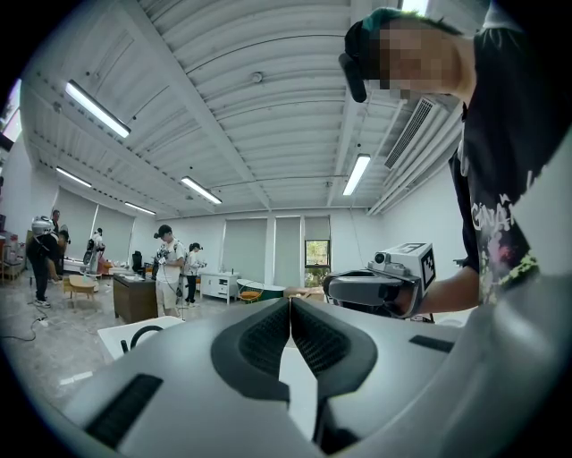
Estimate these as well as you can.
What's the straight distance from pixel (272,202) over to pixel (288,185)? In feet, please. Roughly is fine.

3

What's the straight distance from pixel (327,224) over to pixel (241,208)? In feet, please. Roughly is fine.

9

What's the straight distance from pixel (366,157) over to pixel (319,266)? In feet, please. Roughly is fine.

10

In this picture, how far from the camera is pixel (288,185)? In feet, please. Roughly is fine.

10

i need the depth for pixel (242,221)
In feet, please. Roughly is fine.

14

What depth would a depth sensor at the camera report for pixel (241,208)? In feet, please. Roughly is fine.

14

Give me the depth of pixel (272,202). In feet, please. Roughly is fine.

13

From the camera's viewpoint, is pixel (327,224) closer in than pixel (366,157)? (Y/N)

N

